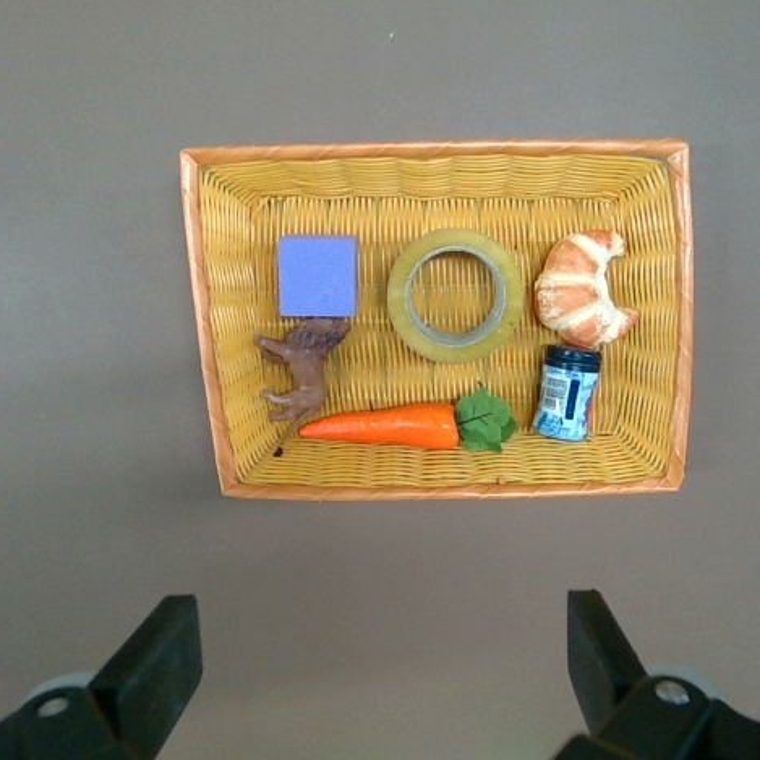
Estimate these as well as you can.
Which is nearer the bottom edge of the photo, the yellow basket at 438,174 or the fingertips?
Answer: the fingertips
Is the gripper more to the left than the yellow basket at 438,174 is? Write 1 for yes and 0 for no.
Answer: 1
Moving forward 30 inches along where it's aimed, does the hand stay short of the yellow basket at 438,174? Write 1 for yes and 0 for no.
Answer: 0
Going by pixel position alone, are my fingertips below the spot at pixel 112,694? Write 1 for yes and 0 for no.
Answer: 0
